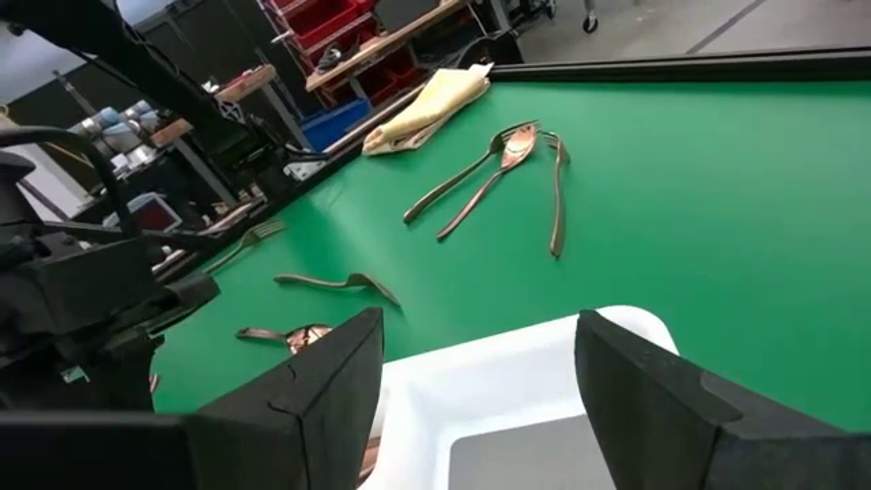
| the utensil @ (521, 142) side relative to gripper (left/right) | Right |
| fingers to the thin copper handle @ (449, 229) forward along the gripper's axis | 28.7 centimetres |
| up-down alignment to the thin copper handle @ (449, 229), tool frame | Down: 7.0 centimetres |
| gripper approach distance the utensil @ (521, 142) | 36.1 centimetres |
